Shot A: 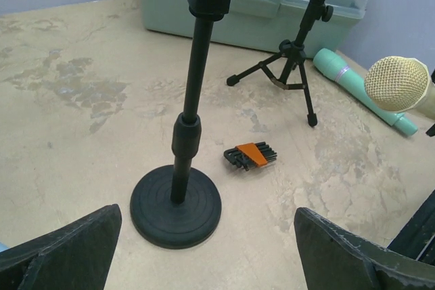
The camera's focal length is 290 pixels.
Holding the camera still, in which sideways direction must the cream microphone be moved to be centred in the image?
Left
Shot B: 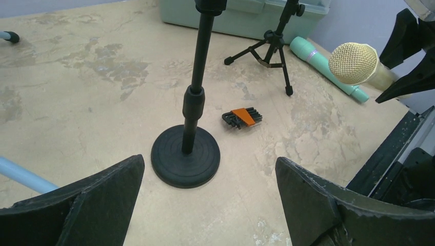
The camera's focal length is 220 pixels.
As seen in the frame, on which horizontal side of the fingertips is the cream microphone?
Right
